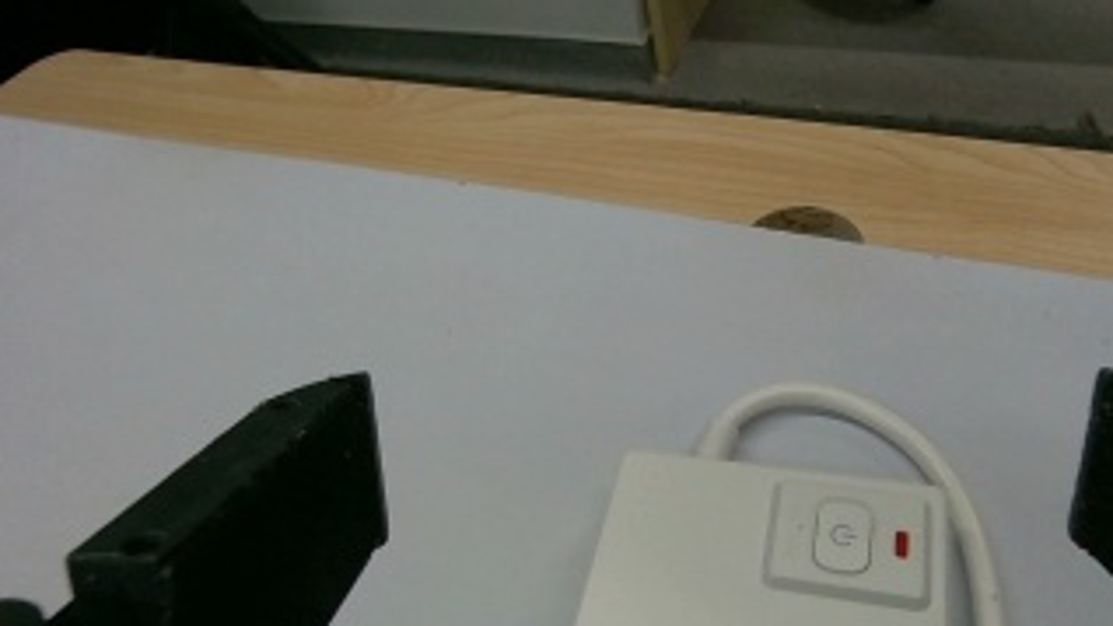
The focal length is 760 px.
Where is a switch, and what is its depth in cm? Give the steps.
Pixel: (845, 519)
Edges: (841, 501), (841, 571)
Apparent size = 571 − 501 = 70 px
True size ≈ 1.7 cm
Depth = focal length × true size / apparent size = 760 × 1.7 / 70 = 18.5 cm
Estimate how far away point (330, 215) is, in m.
0.34
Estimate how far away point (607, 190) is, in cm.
35.5
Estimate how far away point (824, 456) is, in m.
0.23
